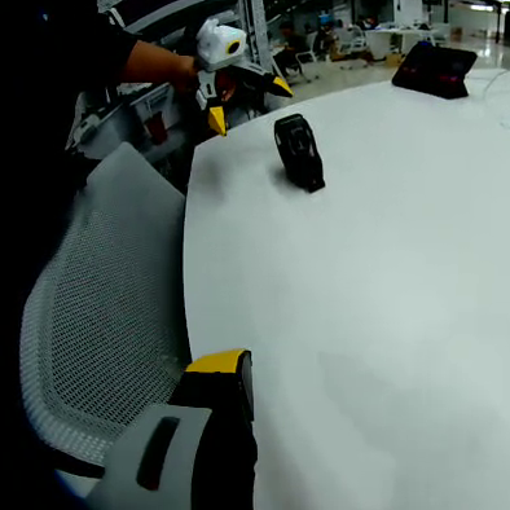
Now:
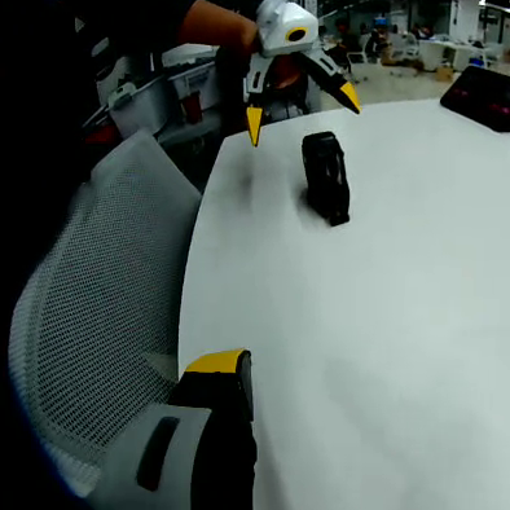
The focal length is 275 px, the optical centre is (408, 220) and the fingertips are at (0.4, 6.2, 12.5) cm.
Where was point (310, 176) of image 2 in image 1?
[284, 155]
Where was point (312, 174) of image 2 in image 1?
[286, 152]
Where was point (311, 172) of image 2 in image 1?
[285, 151]
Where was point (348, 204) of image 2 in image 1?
[322, 172]
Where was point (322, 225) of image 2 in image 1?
[301, 194]
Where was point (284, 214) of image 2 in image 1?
[265, 192]
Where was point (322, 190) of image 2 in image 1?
[297, 164]
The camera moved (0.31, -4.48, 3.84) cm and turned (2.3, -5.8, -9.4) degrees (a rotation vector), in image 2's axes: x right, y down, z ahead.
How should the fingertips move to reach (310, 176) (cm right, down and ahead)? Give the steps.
Same point in image 1: (284, 155)
Lens distortion: too large to triangulate
Estimated depth ≈ 31.9 cm
Right of the camera ≈ -12.1 cm
Down from the camera ≈ -5.4 cm
From the fingertips = (right, down, depth) − fingertips = (-12.1, -5.4, 31.9) − (0.4, 6.2, 12.5) = (-12.5, -11.6, 19.4) cm
Is that point where the fingertips would close? no
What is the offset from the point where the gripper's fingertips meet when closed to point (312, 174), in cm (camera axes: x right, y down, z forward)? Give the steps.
Same point in image 1: (286, 152)
Lens distortion: too large to triangulate
Estimated depth ≈ 30.6 cm
Right of the camera ≈ -11.3 cm
Down from the camera ≈ -5.5 cm
From the fingertips = (right, down, depth) − fingertips = (-11.3, -5.5, 30.6) − (0.4, 6.2, 12.5) = (-11.7, -11.7, 18.1) cm
Is that point where the fingertips would close? no
